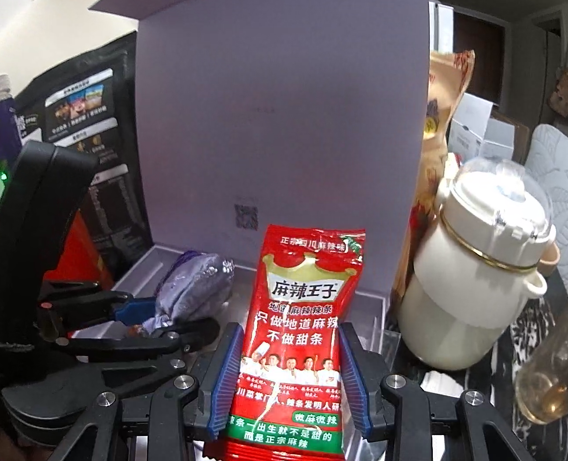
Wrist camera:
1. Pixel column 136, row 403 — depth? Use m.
0.062
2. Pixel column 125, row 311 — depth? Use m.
0.148
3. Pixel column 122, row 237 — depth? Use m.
0.258
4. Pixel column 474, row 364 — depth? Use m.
0.178
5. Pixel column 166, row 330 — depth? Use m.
0.137
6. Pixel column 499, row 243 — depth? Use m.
0.111
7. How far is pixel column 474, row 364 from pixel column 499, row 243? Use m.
0.144
